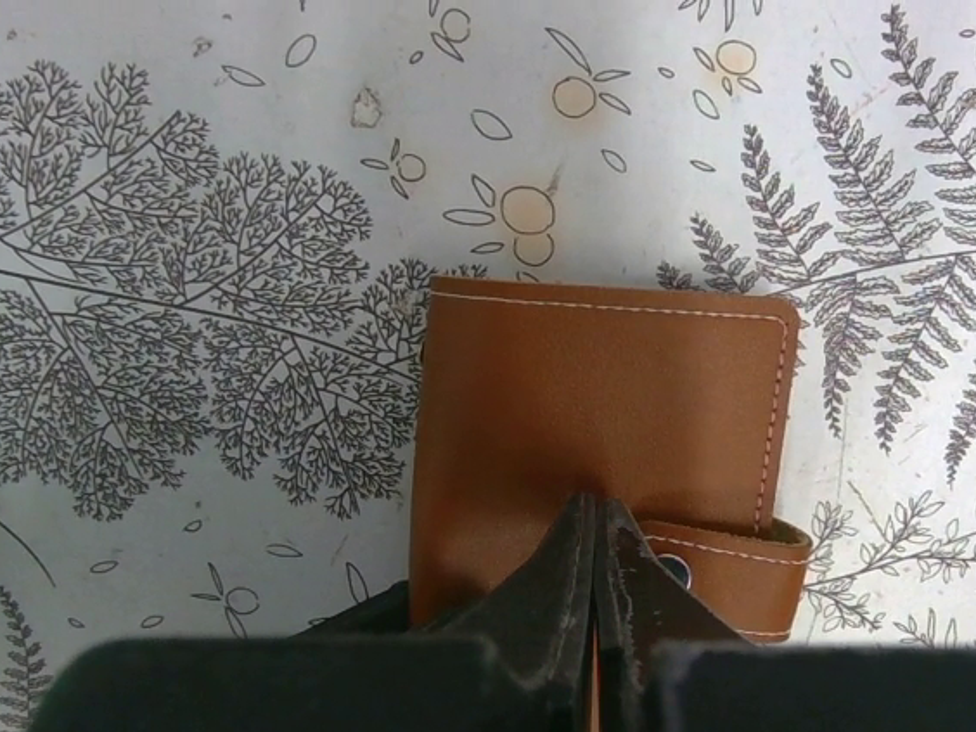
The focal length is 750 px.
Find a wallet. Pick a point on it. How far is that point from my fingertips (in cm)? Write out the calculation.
Where the fingertips would meet: pixel (596, 516), depth ≈ 14.9 cm
Wallet: pixel (606, 390), depth ≈ 14.5 cm
Ahead = object depth - fingertip depth = 14.5 - 14.9 = -0.4 cm
Right of the fingertips ≈ 0.2 cm
Down from the fingertips ≈ -2.5 cm
Distance = √(ahead² + right² + down²) = √((-0.4)² + 0.2² + (-2.5)²) = 2.5 cm
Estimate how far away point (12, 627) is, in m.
0.162
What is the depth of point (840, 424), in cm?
16.9
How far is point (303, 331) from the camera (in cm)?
15.5
